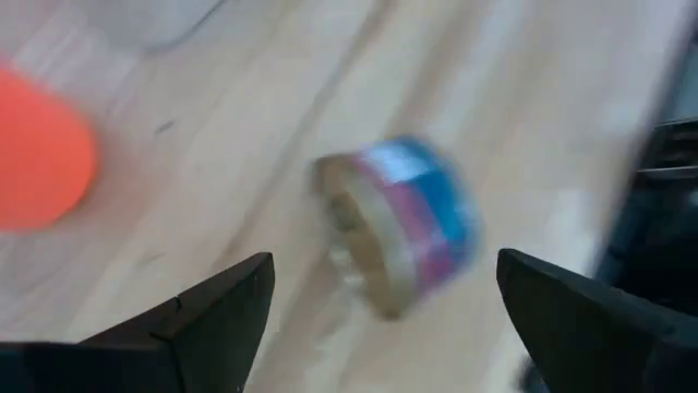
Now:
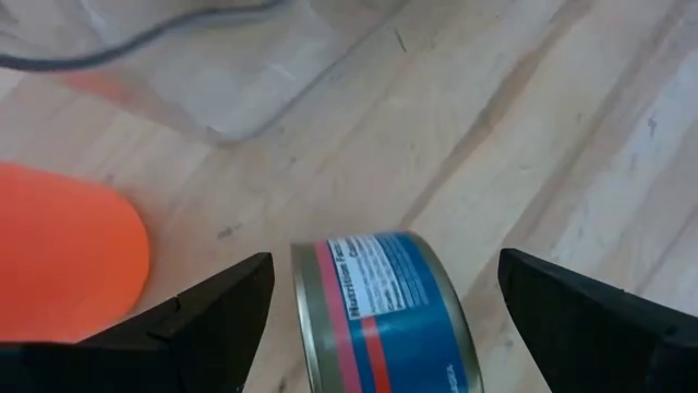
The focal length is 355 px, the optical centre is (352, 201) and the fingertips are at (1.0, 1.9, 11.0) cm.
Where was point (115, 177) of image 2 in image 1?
[45, 83]
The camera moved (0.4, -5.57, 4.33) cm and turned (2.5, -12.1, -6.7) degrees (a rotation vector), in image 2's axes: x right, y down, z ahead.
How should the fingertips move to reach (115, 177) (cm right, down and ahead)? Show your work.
In image 1: (45, 83)
Lens distortion: small
With the camera's turn undone = (45, 83) rotated by (-2.5, 12.1, 6.7) degrees = (172, 89)
Shift in y = 89 - 177 = -88 px
Pixels from centre = 89 - 201 = -112 px
Depth = (focal length · move down - pixels from centre · move ahead) / shift = (355 · (-5.57) - (-112) · 4.33) / (-88) = (-1977.35 - (-484.96)) / (-88) = -1492.39 / (-88) = 17.0 cm
Right of the camera ≈ -11.5 cm
Down from the camera ≈ -1.1 cm
Offset = (right, down, depth) - fingertips = (-11.5, -1.1, 17.0) - (1.0, 1.9, 11.0) = (-12.5, -3.0, 6.0) cm
Between the fingers? no
